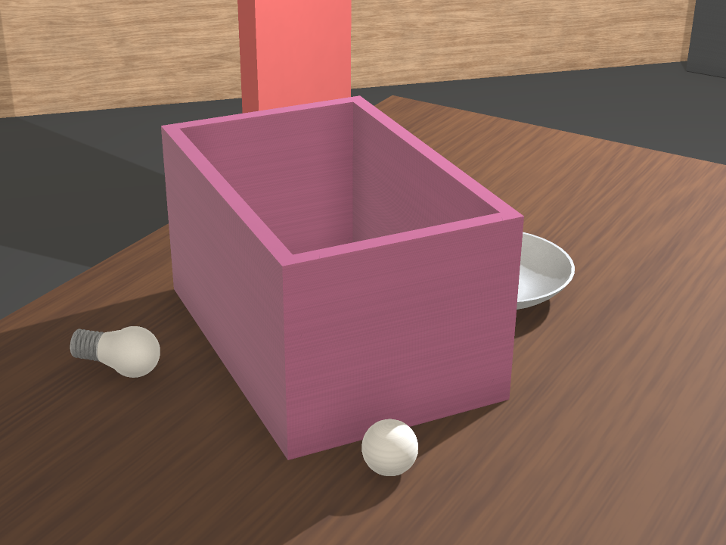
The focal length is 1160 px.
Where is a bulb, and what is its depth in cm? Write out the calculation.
Position in the image: (119, 349)
Endpoints: (70, 351), (159, 351)
Apparent size = 159 − 70 = 89 px
Actual size ≈ 8.0 cm
Depth = focal length × actual size / apparent size = 1160 × 8.0 / 89 = 104.3 cm
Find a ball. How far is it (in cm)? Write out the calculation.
Position in the image: (389, 447)
Endpoints: (361, 447), (417, 447)
Apparent size = 417 − 361 = 56 px
Actual size ≈ 4.2 cm
Depth = focal length × actual size / apparent size = 1160 × 4.2 / 56 = 87.0 cm
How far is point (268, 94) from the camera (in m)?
2.330
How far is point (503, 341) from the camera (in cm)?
94.4
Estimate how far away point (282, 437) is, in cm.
90.2
